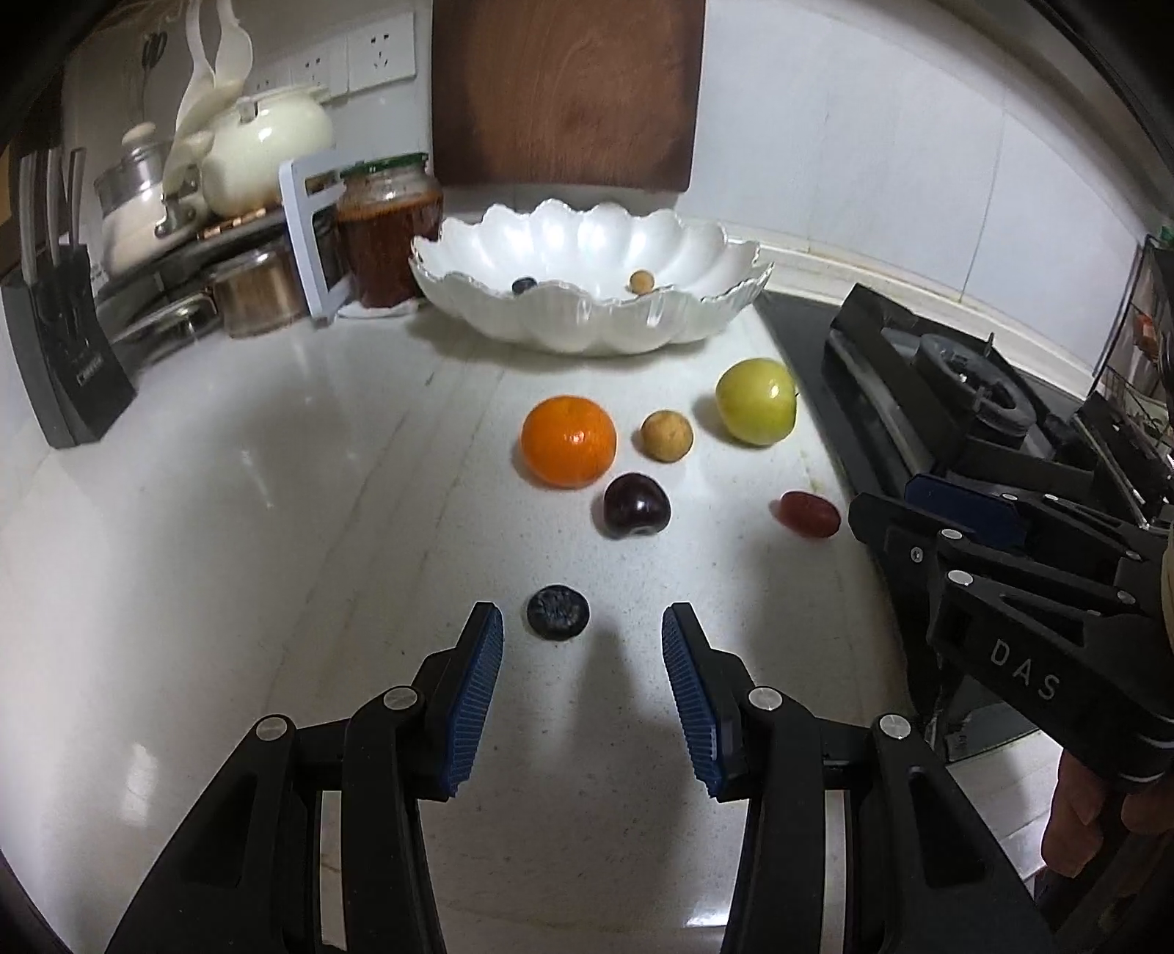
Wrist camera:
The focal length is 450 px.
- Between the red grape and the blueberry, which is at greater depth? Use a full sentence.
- From the camera's viewpoint, the farther of the red grape and the blueberry is the red grape.
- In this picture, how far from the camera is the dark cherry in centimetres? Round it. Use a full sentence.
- The dark cherry is at a depth of 19 centimetres.
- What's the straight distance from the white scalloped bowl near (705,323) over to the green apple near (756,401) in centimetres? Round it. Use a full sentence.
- As the crow flies, the white scalloped bowl to the green apple is 8 centimetres.
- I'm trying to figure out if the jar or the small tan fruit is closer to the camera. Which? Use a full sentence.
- In the comparison between the jar and the small tan fruit, the closer to the camera is the small tan fruit.
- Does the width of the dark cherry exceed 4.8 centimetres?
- No.
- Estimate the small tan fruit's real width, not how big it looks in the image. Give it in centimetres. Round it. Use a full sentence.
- The width of the small tan fruit is 3 centimetres.
